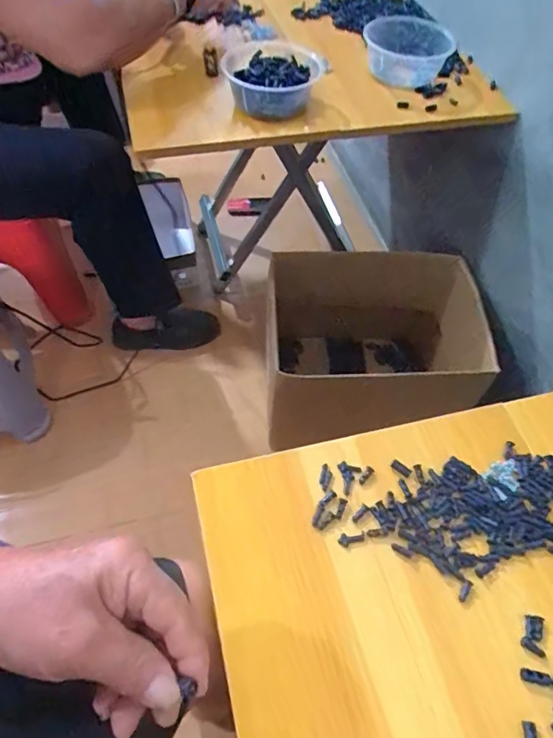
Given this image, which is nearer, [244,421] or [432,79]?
[432,79]

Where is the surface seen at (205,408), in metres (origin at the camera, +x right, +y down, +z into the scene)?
(-0.150, 0.084, 1.049)

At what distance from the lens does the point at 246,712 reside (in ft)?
1.08

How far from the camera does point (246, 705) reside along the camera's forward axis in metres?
0.33

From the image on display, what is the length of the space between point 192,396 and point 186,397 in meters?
0.01

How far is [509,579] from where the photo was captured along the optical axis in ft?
1.23

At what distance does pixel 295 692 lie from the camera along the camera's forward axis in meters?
0.34

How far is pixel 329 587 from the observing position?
0.37 meters

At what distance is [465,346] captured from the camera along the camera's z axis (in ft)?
3.48

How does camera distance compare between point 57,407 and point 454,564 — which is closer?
point 454,564

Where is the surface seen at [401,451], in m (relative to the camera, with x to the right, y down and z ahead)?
(0.109, 0.072, 0.431)

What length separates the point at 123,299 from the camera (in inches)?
42.51

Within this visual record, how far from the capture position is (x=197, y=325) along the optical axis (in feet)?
3.71

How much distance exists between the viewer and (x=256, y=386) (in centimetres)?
105.8

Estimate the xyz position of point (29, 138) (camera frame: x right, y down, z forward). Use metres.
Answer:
(-0.424, -0.396, 0.847)

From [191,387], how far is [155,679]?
2.791 ft

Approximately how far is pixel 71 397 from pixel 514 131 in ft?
3.19

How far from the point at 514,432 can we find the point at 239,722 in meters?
0.32

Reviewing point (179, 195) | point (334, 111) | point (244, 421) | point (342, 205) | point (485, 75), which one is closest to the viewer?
point (334, 111)

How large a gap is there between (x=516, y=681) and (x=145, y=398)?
868mm

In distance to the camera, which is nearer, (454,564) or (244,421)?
(454,564)

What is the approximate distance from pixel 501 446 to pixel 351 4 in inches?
35.75

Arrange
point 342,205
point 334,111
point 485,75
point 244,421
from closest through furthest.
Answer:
point 334,111, point 485,75, point 244,421, point 342,205
